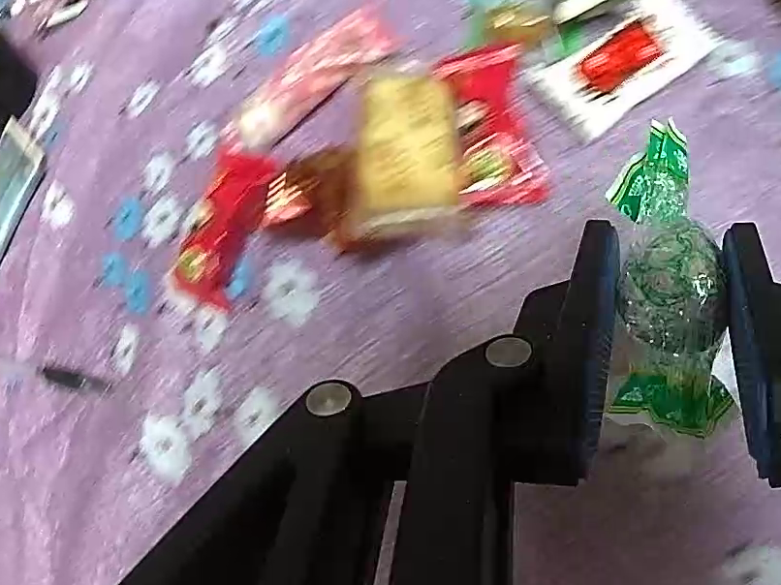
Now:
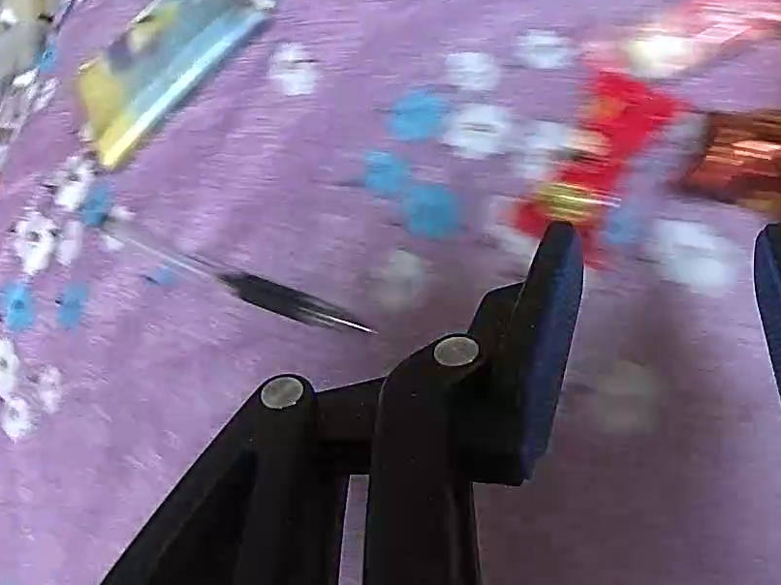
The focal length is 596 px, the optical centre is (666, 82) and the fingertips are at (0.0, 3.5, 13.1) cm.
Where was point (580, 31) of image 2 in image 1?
[223, 116]
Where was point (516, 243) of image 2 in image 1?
[182, 304]
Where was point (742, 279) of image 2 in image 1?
[322, 305]
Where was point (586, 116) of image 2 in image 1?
[205, 192]
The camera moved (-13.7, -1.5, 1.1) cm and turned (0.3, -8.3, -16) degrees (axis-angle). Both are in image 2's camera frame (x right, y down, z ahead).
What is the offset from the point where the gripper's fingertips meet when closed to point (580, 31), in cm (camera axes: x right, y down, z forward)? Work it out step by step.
Match in image 1: (223, 116)
Lens distortion: too large to triangulate
Depth: about 24.3 cm
Right of the camera = (x - centre x) * depth / focal length = (580 - 666) * 24.3 / 596 = -3.5 cm
Down from the camera = (y - centre y) * depth / focal length = (31 - 82) * 24.3 / 596 = -2.1 cm
From the fingertips = (right, down, depth) - fingertips = (-3.5, -2.1, 24.3) - (0.0, 3.5, 13.1) = (-3.5, -5.6, 11.2) cm
Is that point where the fingertips would close? no
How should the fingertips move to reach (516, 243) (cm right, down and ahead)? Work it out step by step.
Match in image 1: (182, 304)
Lens distortion: too large to triangulate
Depth: about 18.6 cm
Right of the camera: about -4.9 cm
Down from the camera: about 5.3 cm
From the fingertips = (right, down, depth) - fingertips = (-4.9, 5.3, 18.6) - (0.0, 3.5, 13.1) = (-4.9, 1.8, 5.5) cm
Is that point where the fingertips would close? no
